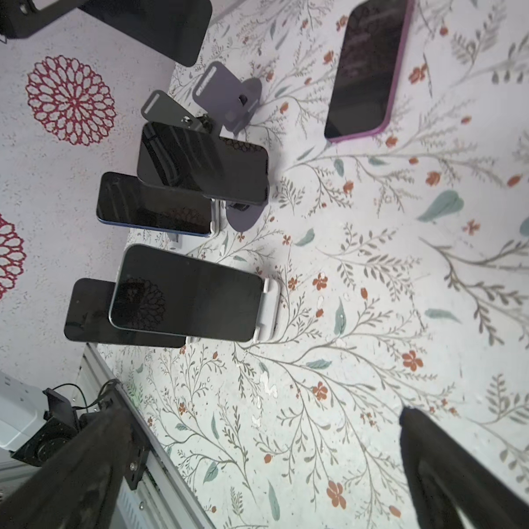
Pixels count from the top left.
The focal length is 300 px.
Q1. Does moving the pink-edged phone at [378, 24] to the image centre require decreasing its x-coordinate?
A. no B. yes
A1. B

Q2. Looking from the camera, should the label 'the glossy black slab phone at [204, 164] is on the left of the pink-edged phone at [378, 24]' be rejected?
A. no B. yes
A2. A

